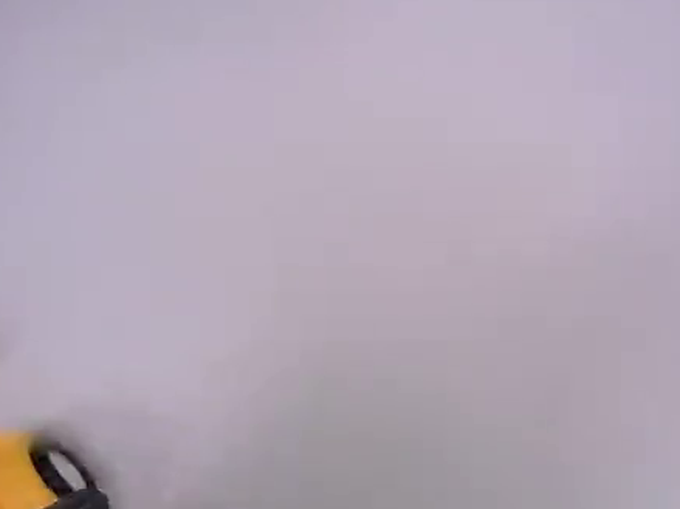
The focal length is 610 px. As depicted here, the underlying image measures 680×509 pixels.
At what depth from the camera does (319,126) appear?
25.2 cm

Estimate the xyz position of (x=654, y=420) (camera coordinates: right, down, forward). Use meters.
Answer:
(0.125, 0.066, 0.227)

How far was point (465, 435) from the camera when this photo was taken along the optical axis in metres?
0.222

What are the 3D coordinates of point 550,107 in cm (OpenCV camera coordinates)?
(9.2, -6.4, 26.1)

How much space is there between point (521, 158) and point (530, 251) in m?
0.041

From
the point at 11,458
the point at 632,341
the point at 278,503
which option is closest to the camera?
the point at 11,458

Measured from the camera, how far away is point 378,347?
229 mm

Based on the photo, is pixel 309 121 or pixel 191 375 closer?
pixel 191 375

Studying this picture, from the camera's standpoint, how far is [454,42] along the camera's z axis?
266 millimetres

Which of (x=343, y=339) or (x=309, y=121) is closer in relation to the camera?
(x=343, y=339)

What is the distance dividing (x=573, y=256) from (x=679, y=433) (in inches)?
3.27

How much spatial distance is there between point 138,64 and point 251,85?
45mm

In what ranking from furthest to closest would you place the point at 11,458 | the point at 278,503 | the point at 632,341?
the point at 632,341
the point at 278,503
the point at 11,458

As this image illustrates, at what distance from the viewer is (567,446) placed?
0.730 feet

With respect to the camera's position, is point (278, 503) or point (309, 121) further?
point (309, 121)

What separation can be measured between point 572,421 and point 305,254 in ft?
0.401

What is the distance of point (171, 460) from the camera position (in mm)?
215

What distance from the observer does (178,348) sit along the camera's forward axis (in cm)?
22.5

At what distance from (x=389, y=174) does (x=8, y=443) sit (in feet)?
0.531

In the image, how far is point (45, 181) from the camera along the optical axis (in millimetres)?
239

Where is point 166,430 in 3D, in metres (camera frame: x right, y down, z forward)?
(-0.061, 0.063, 0.217)

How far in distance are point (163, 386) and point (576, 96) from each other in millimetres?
208

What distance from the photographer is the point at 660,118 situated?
26.3 centimetres
